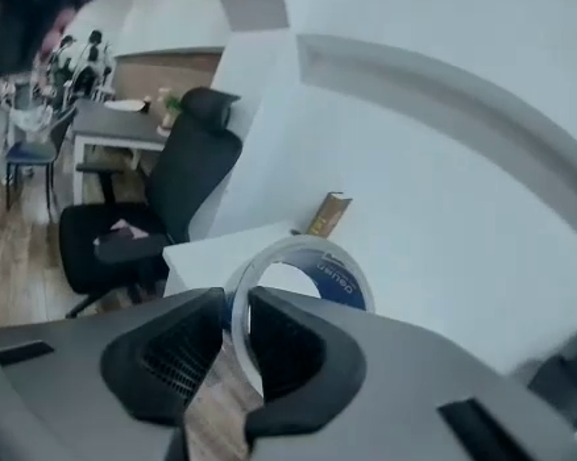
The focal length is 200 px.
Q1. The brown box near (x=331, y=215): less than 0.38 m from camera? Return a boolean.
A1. False

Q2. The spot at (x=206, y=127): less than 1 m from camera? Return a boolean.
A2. True

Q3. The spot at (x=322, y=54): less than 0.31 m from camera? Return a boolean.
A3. False

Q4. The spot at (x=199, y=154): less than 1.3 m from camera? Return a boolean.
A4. True

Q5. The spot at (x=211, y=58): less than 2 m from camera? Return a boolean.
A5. True

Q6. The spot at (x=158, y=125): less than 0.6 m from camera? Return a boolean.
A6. False

